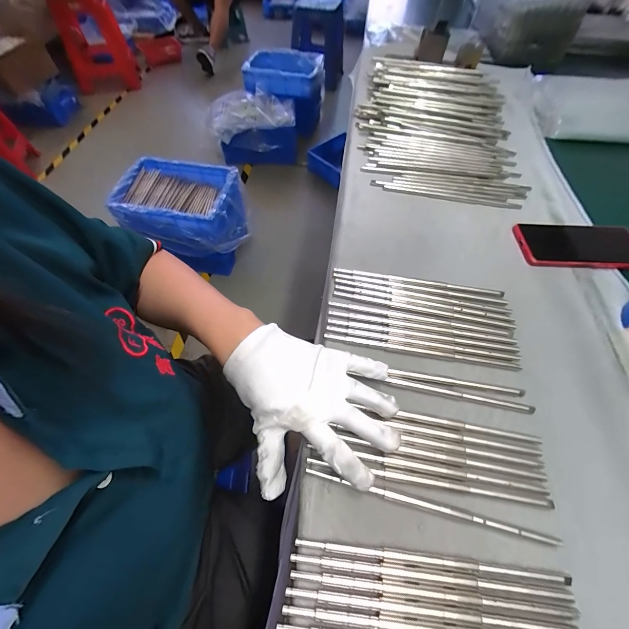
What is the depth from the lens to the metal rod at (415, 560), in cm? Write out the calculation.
Edges: (296, 551), (572, 581)
Real size parallel to the image plane ≈ 21.6 cm
Size in pixels = sqrt((572 - 296)^2 + (581 - 551)^2) = 278 px
Focal length ≈ 310 px
Distance = focal length * real size / size in pixels = 310 * 21.6 / 278 = 24.1 cm
